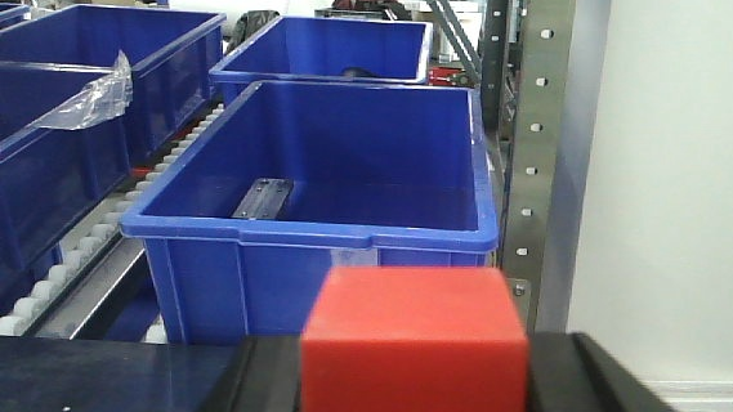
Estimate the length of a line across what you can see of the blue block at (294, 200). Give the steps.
True size ≈ 40.7 cm
Edges: (148, 255), (481, 132)
Size in pixels = sqrt((481 - 148)^2 + (255 - 132)^2) = 355 px
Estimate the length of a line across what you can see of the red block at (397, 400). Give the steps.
True size ≈ 3.1 cm
Edges: (302, 400), (524, 400)
Size in pixels = 524 - 302 = 222 px
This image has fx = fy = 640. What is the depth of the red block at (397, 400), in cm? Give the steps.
Distance from the camera = focal length * true size / size in pixels = 640 * 3.1 / 222 = 8.9 cm
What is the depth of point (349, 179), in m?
1.039
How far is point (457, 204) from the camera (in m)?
0.984
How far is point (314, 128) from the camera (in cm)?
100.7
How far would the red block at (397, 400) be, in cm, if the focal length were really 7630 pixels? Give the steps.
Distance from the camera = focal length * true size / size in pixels = 7630 * 3.1 / 222 = 106.5 cm
